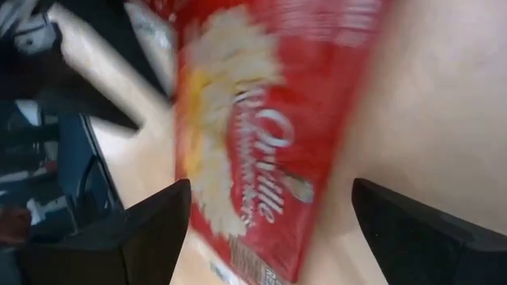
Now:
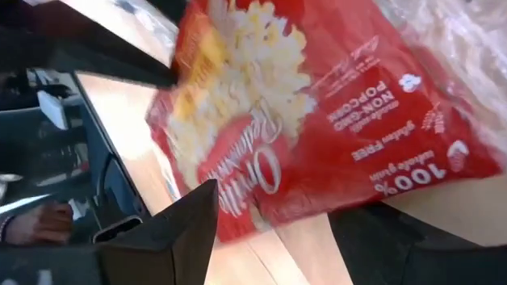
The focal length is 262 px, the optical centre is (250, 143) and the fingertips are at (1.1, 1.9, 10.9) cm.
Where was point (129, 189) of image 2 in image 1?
[111, 192]
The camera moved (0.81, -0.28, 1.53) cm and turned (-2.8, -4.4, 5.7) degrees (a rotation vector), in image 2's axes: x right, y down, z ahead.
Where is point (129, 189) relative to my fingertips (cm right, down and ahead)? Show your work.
In image 1: (111, 192)
Lens distortion: small, but the parallax is too slight for a reliable depth
Depth by eye ≈ 27.2 cm
Right of the camera = (x - centre x) × depth / focal length = (129 - 250) × 27.2 / 262 = -12.6 cm
Down from the camera = (y - centre y) × depth / focal length = (189 - 143) × 27.2 / 262 = 4.8 cm
From the fingertips = (right, down, depth) - fingertips = (-12.6, 4.8, 27.2) - (1.1, 1.9, 10.9) = (-13.7, 2.9, 16.3) cm
Between the fingers? no
